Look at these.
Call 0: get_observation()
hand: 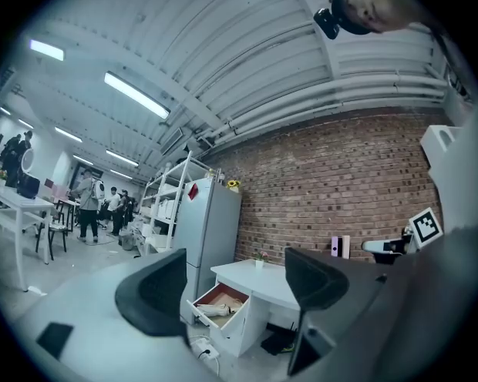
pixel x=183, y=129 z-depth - 2.11m
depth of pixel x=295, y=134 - 1.42m
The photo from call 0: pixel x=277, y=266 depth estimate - 1.02m
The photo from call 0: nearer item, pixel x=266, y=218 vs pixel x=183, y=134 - pixel x=266, y=218
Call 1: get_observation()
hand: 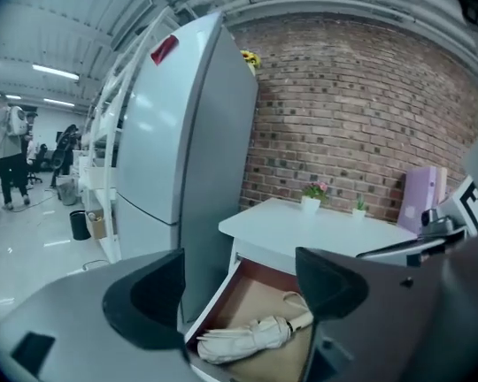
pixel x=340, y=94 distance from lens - 0.61m
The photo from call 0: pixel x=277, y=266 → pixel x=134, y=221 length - 3.80m
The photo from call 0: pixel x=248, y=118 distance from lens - 1.48m
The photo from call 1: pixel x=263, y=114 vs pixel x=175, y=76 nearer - pixel x=175, y=76
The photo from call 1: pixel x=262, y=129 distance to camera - 0.86m
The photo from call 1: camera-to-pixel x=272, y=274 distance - 0.37m
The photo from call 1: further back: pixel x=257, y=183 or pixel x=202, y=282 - pixel x=257, y=183
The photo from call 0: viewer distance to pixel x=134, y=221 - 2.67m
